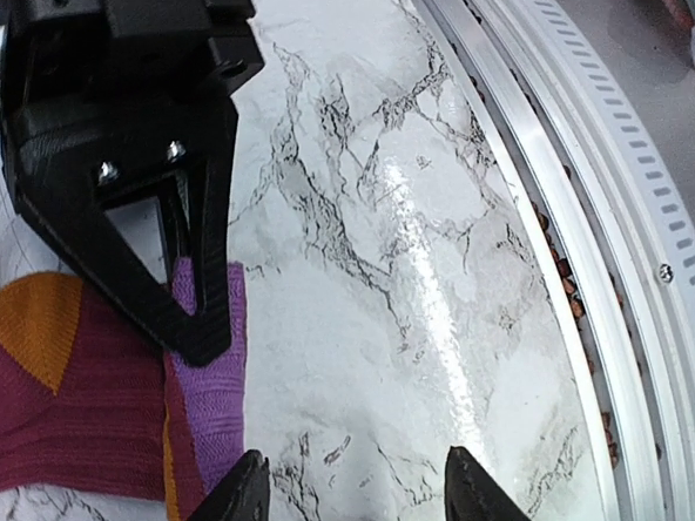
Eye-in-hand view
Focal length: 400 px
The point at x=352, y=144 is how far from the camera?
roughly 16.6 cm
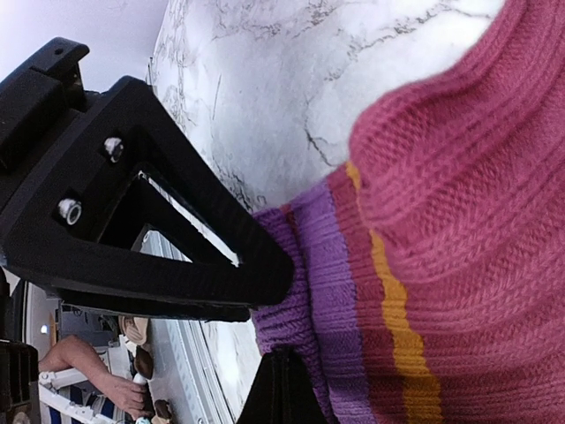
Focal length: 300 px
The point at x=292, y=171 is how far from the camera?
roughly 10.7 cm
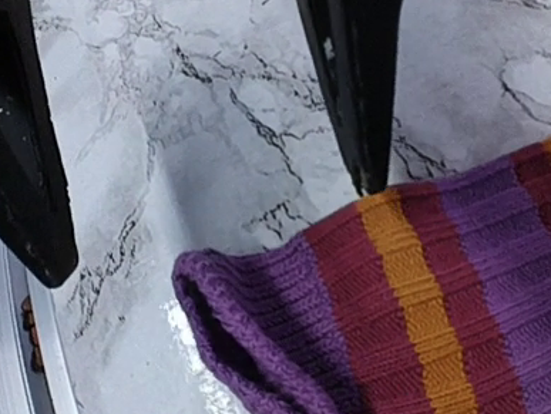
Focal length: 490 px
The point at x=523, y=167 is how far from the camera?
roughly 11.4 cm
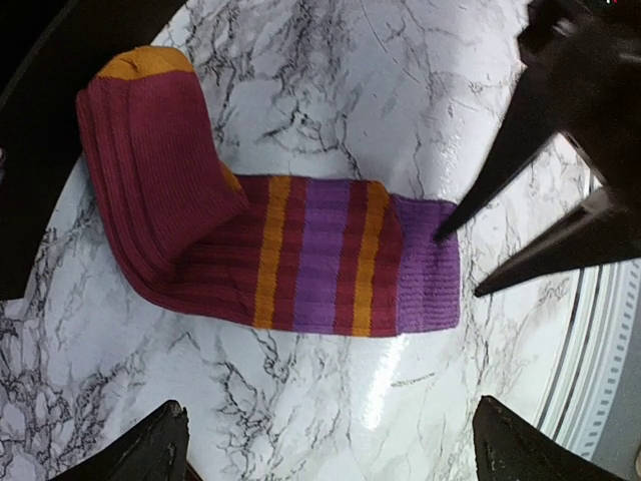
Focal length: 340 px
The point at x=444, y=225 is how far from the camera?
roughly 13.8 cm
